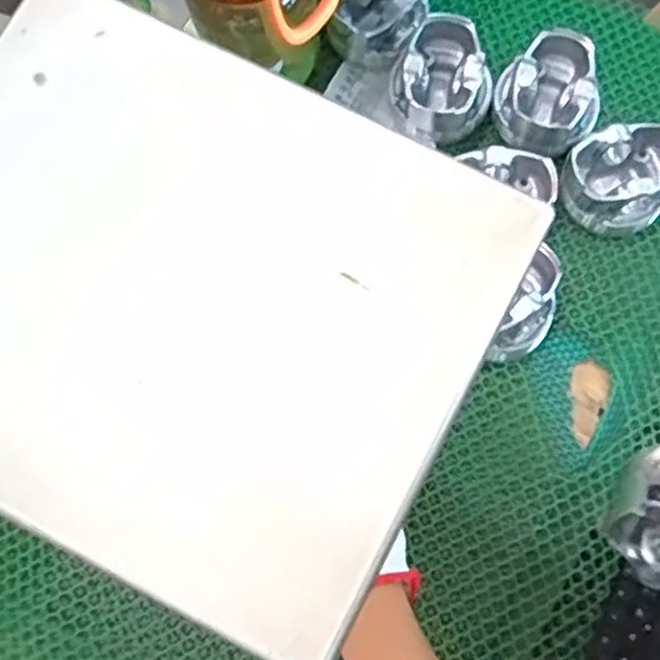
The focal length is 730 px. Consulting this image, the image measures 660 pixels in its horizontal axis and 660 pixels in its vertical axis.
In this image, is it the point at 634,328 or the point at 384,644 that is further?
the point at 634,328

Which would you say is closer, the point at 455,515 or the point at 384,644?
the point at 384,644

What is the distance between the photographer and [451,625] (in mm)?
480

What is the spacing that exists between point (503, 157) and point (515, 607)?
31.4 cm

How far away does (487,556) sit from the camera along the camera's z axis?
0.49 meters

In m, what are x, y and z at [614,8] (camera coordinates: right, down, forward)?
(0.233, -0.263, 0.592)

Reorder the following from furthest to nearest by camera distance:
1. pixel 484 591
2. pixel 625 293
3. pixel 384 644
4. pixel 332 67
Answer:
pixel 332 67
pixel 625 293
pixel 484 591
pixel 384 644

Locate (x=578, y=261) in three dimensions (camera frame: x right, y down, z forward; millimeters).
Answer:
(188, -51, 544)

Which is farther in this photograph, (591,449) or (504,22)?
(504,22)

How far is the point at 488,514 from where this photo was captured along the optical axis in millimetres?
498

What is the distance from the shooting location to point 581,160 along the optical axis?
0.54 m

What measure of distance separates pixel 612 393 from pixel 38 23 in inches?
18.28

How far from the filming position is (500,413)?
509 mm

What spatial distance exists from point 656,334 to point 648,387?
0.135 ft

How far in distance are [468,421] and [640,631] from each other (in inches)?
8.89

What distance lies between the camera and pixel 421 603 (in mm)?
488

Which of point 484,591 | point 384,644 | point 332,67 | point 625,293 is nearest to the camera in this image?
point 384,644

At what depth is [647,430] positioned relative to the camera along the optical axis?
51.5 centimetres

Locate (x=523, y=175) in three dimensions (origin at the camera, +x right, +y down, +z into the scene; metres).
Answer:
(0.143, -0.114, 0.535)

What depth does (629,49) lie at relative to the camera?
0.58 m

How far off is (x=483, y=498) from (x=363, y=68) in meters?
0.35

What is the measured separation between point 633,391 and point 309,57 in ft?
1.18

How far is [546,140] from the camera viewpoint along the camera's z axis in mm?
542
